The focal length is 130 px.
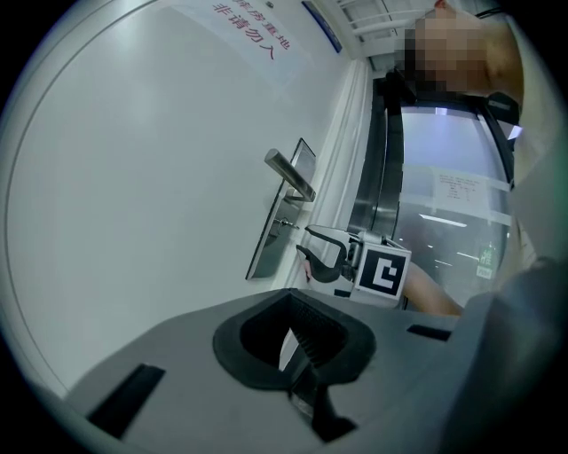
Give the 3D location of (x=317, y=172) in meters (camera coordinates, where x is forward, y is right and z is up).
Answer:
(0.335, 0.084, 0.142)

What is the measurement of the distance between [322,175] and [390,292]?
0.291m

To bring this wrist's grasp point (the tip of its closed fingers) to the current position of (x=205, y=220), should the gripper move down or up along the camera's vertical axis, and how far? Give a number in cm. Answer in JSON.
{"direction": "up", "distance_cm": 6.2}

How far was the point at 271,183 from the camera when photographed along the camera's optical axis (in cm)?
25.3

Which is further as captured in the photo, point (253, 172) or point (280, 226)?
point (280, 226)

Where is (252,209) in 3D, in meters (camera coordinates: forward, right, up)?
(0.237, -0.060, 0.029)

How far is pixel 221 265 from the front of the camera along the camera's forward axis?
0.702 feet

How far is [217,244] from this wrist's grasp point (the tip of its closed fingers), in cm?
15.2

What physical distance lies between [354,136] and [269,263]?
0.493 m

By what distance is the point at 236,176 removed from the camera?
20.1 cm

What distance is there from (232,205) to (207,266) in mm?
109

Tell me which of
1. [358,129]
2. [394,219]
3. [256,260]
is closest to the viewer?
[256,260]

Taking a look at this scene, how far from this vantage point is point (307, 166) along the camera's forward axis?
306 mm

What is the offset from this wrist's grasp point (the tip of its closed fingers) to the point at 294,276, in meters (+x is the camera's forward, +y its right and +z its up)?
(0.201, 0.013, -0.068)

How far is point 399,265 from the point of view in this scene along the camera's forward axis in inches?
4.74

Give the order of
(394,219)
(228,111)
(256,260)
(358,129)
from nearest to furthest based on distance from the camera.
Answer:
(228,111) < (256,260) < (358,129) < (394,219)

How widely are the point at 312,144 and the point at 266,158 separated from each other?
8.30 inches

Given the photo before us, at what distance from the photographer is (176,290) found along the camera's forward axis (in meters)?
0.162

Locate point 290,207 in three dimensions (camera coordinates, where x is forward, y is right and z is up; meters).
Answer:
(0.289, 0.011, 0.039)

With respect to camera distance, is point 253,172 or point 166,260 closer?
point 166,260

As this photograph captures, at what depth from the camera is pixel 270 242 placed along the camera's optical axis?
0.886 ft

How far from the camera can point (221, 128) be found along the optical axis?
0.537 feet

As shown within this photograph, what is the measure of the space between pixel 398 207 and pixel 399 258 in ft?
1.950

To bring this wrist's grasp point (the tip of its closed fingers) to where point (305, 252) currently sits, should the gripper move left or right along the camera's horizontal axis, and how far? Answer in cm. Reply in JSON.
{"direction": "right", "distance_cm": 2.9}

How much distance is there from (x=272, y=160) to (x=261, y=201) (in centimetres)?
9.4

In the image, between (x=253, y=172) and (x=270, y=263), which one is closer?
(x=253, y=172)

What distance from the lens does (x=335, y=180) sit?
0.351 m
